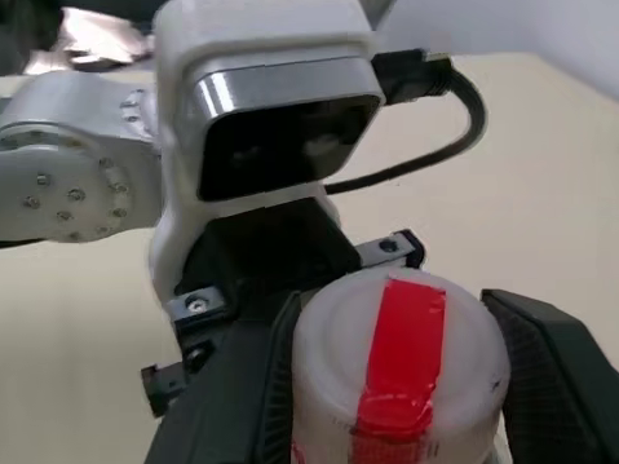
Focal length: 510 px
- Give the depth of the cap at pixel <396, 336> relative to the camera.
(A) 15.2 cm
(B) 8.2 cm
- (B)
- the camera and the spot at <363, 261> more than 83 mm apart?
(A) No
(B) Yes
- (B)
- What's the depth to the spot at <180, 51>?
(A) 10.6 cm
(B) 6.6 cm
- (A)
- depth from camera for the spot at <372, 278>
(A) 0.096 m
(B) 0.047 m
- (A)
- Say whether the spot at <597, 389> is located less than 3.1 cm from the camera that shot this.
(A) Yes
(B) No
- (B)
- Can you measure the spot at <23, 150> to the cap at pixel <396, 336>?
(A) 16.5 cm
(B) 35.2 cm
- (A)
